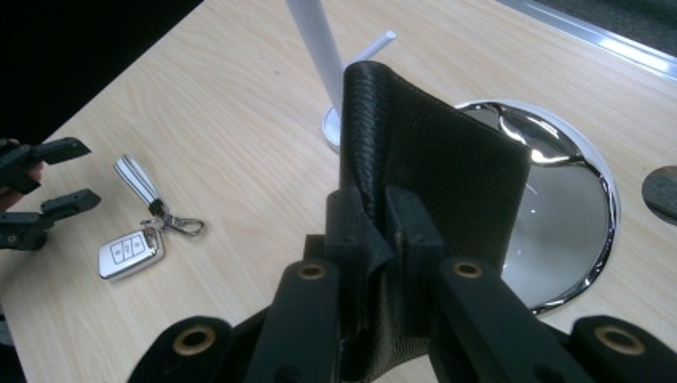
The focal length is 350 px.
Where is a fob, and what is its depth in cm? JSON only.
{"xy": [133, 251], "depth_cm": 34.1}
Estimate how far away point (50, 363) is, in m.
0.338
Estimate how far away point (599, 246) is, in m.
0.174
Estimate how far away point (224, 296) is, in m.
0.315
